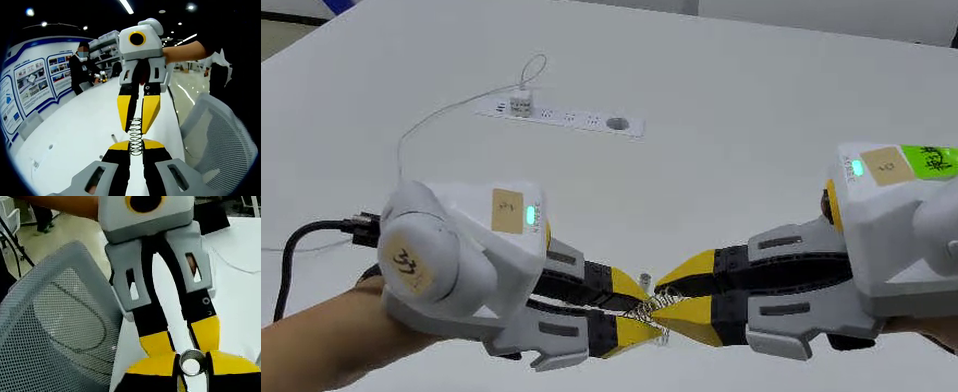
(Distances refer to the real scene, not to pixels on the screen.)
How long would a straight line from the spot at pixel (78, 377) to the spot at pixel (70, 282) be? 15.6 centimeters.
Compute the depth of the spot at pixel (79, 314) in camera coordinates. 36.0 centimeters.
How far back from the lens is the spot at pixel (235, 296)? 40.4 centimeters.
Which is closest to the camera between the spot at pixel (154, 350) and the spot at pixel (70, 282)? The spot at pixel (154, 350).
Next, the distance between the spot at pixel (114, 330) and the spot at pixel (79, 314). 8.5 centimeters.
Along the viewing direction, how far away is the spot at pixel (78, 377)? 32.3 centimeters.
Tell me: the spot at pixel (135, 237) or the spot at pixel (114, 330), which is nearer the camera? The spot at pixel (135, 237).
